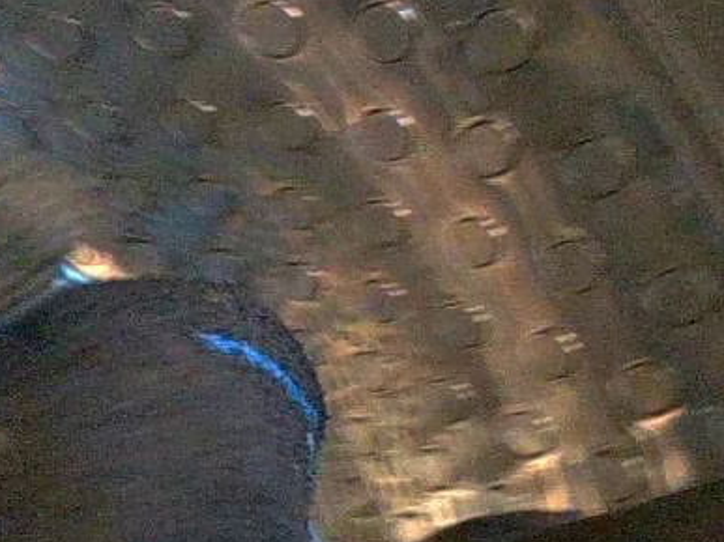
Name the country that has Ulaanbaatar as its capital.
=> Mongolia
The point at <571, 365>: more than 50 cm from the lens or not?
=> nope
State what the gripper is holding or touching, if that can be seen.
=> Nothing can clearly be seen held by the gripper, though the dark shape at the lower left is too unclear to identify.
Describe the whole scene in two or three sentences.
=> A brownish, shiny surface covered in rows of round dimples fills most of the view, with bright streaks of reflected light. A dark, rounded shape with a bright blue streak along its edge takes up the lower left. The picture is dim, grainy and somewhat blurred.
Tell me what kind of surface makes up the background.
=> It is a shiny, metallic-looking surface with rows of round dimples.
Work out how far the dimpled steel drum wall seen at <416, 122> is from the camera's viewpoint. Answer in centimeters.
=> 27.7 cm
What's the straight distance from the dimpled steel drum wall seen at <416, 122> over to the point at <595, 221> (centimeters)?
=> 7.3 cm
